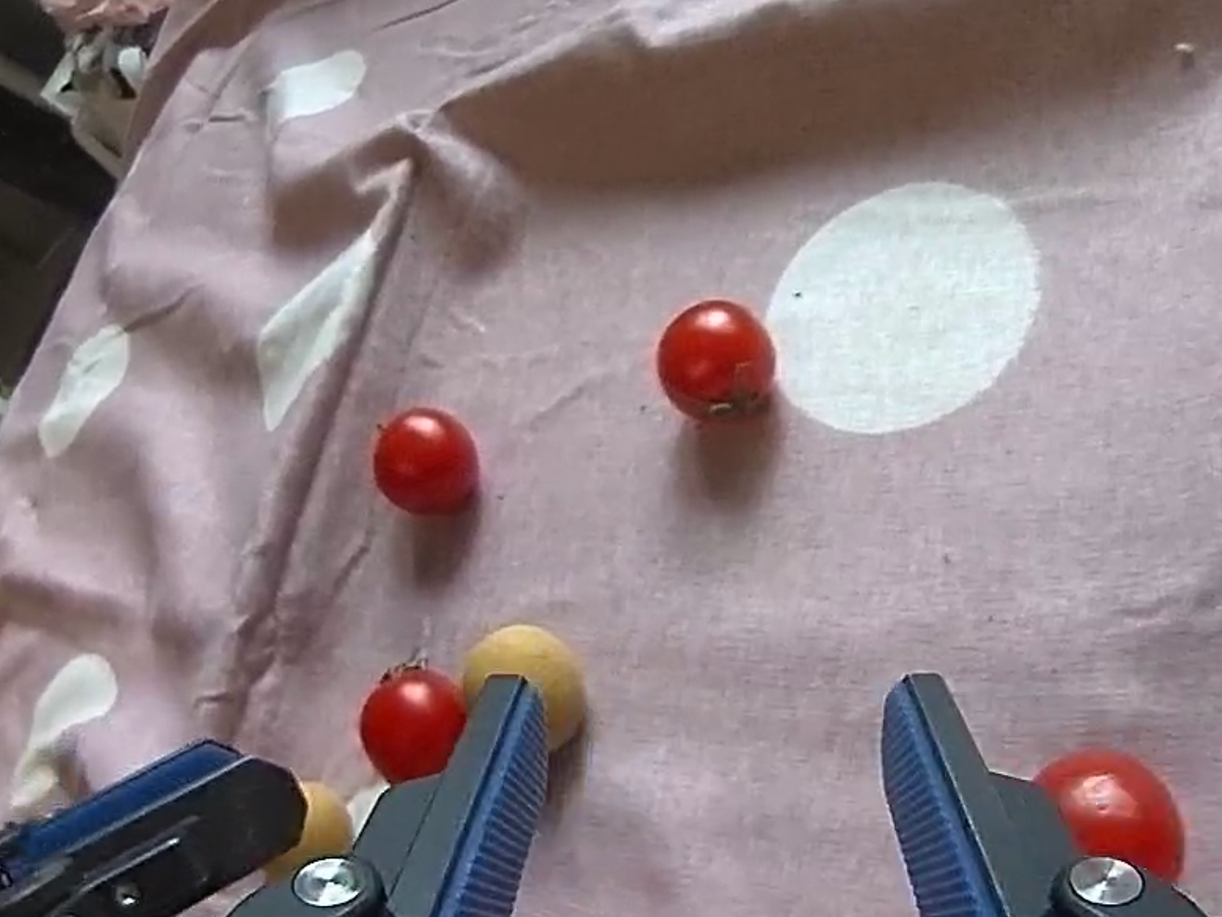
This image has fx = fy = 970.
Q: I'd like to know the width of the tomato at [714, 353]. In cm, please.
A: Around 2.7 centimeters.
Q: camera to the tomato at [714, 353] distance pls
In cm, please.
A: Around 21.6 centimeters.
